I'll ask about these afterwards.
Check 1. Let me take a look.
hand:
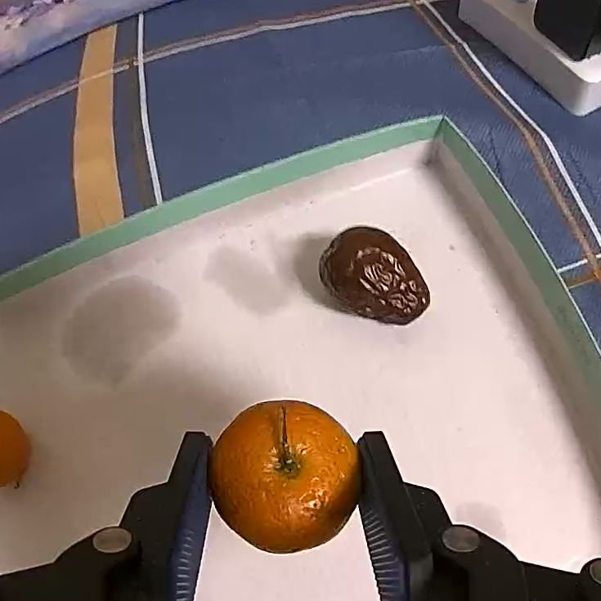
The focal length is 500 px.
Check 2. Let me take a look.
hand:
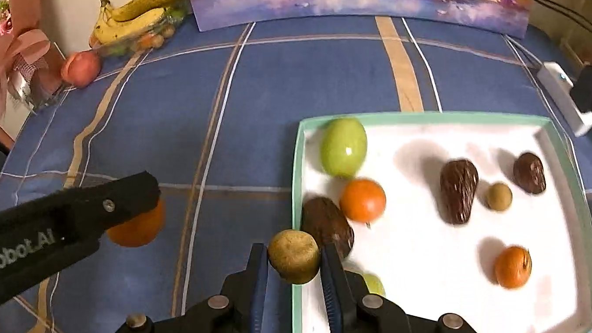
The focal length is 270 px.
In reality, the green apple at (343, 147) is 4 cm wide.
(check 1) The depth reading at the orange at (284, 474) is 10 cm.
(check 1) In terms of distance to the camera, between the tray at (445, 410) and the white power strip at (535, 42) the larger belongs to the white power strip.
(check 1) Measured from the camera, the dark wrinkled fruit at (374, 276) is 18 cm away.
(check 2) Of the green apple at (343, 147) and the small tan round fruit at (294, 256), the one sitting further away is the green apple.
